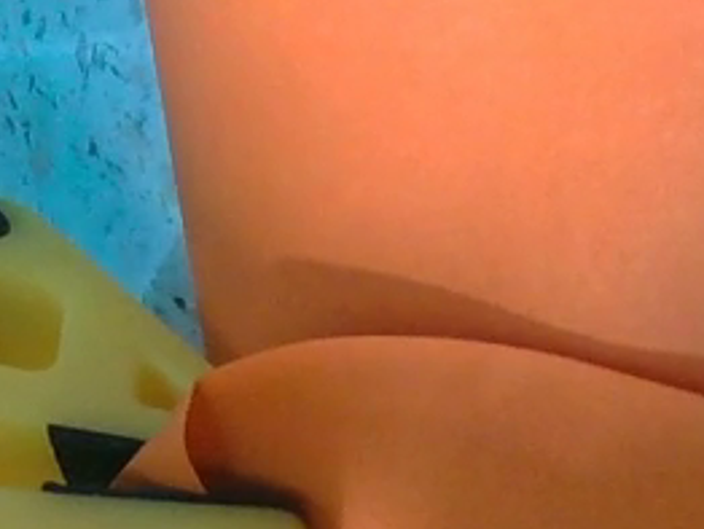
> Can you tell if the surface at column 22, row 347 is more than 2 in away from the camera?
Yes
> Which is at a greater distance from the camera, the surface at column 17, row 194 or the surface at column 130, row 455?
The surface at column 17, row 194.
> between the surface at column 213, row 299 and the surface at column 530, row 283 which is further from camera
Probably the surface at column 213, row 299.
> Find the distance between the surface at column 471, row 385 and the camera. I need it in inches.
It's 2.9 in away.
